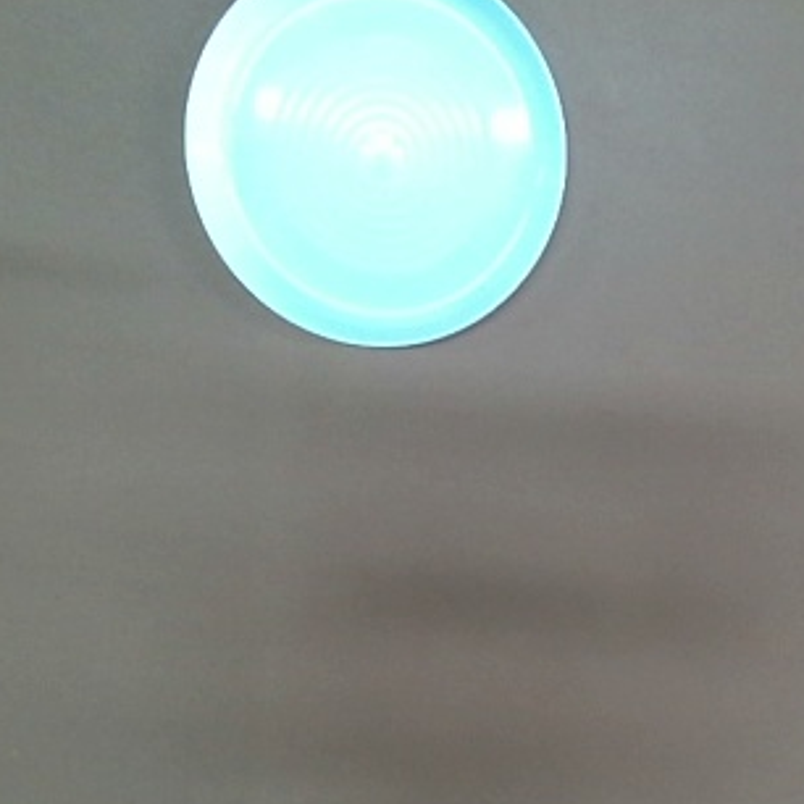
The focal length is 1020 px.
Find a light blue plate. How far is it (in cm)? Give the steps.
Location: (371, 137)
Endpoints: (234, 4), (516, 286)
Size in pixels = √((516 - 234)² + (286 - 4)²) = 399 px
True size ≈ 19.0 cm
Depth = focal length · true size / size in pixels = 1020 · 19.0 / 399 = 48.6 cm
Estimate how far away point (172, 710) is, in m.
0.60
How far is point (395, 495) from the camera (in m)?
0.56
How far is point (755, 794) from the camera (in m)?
0.63
